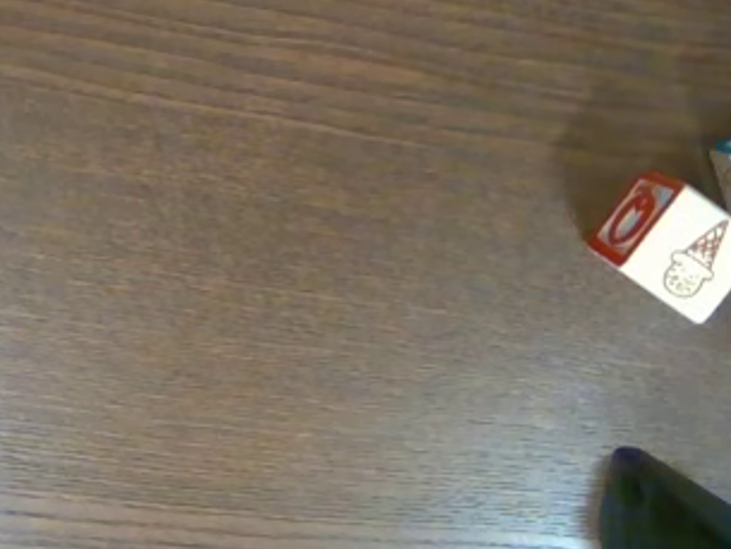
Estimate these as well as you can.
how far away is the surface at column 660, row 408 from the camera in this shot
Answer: Looks like 0.275 m.
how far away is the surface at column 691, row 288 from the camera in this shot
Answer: Looks like 0.232 m.
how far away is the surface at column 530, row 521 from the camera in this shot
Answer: Looks like 0.283 m.
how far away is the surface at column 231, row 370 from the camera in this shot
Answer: Looks like 0.259 m.
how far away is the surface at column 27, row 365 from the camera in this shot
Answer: Looks like 0.254 m.
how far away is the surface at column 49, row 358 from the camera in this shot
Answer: Looks like 0.253 m.
